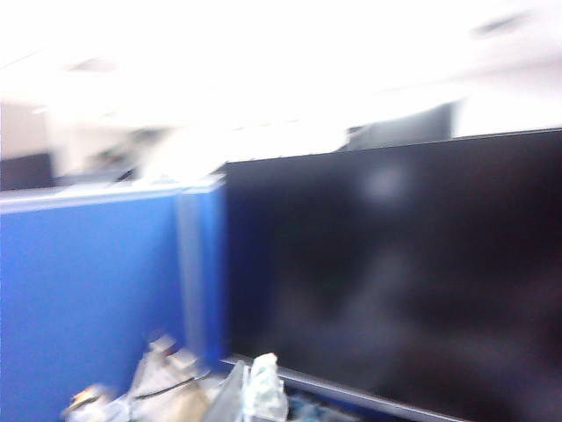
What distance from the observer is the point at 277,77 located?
3.55m

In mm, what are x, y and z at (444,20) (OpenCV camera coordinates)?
(1229, -1462, 3109)

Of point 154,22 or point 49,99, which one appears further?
point 49,99

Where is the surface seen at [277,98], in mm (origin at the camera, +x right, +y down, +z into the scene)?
(-84, -1022, 3691)

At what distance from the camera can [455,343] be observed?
48.8 cm

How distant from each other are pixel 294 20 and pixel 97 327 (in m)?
2.78

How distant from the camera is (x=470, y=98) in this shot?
10.869ft

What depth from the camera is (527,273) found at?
43.4cm

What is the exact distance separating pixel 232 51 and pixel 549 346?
322.9 centimetres

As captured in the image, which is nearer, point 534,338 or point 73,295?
point 534,338

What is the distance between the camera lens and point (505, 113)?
3217mm

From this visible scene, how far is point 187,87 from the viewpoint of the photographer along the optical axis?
373.8 cm

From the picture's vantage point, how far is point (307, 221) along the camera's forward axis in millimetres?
575

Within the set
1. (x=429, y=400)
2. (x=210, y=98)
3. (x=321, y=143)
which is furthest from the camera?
(x=210, y=98)

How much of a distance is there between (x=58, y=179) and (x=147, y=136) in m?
3.33

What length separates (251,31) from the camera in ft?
10.01

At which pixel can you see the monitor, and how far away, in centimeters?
(395, 273), 51.5 centimeters

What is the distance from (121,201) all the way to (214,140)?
126.16 inches
